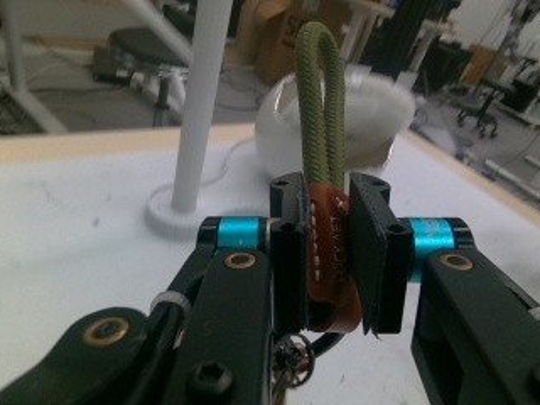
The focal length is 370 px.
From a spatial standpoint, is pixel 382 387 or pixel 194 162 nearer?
pixel 382 387

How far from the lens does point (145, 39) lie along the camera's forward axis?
1.05 metres

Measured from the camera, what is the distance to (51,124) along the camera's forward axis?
4.604 feet

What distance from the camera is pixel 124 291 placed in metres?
0.24

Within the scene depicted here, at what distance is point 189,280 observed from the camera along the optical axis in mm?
77

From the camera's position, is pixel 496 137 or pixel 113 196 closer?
pixel 113 196

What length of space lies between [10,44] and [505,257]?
174.1 centimetres

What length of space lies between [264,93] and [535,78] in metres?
2.90

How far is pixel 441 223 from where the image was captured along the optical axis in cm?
8.3

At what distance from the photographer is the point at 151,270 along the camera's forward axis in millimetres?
263

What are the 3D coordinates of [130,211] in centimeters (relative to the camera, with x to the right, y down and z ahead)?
(-11.3, 0.8, 30.6)

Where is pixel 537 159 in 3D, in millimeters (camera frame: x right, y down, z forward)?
(2141, -344, 2778)

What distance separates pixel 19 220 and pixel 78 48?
228.8 centimetres

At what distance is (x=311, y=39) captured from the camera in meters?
0.11

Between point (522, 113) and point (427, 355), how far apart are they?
445.9 centimetres

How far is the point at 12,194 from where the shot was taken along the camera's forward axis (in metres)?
0.29

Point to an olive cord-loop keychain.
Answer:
(323, 108)

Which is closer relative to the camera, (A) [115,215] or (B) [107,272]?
(B) [107,272]
